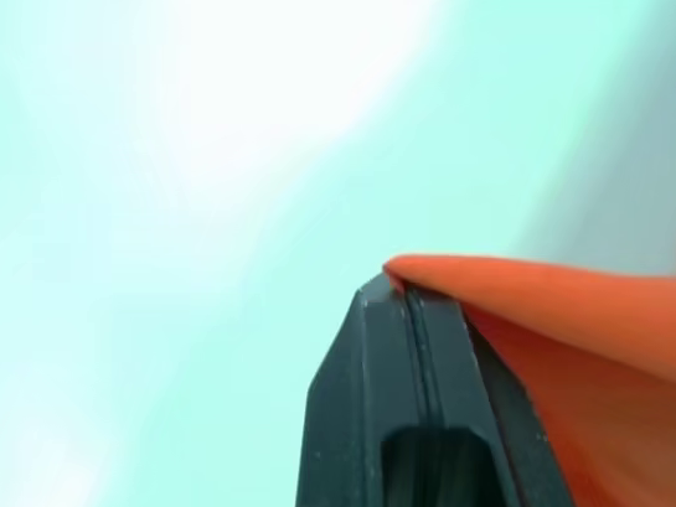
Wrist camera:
the point at [388, 300] z distance from camera	8 cm
camera depth of the point at [449, 363]	6 cm
camera range to the point at [567, 324]	8 cm
the point at [435, 498] depth from viewpoint	6 cm
the point at [474, 278] depth from viewpoint	8 cm
straight-line distance the point at [435, 498] to the point at [567, 324]	3 cm
the point at [404, 295] camera distance	8 cm
